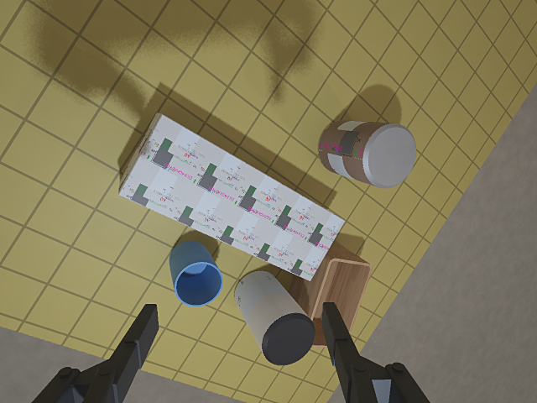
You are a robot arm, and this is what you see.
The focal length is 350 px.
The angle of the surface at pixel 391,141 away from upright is 90 deg.
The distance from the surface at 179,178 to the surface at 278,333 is 19.7 cm.
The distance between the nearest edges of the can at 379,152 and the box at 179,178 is 5.0 cm.
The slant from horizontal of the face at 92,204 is 0 deg.
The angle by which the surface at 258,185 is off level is 0 deg.
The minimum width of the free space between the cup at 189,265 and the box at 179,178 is 2.8 cm.
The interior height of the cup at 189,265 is 6.9 cm.
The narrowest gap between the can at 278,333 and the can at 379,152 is 16.6 cm.
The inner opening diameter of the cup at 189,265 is 5.0 cm.
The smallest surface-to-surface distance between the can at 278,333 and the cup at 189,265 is 5.0 cm.
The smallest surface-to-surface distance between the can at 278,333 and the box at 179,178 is 2.8 cm.
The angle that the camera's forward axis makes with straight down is 25 deg.
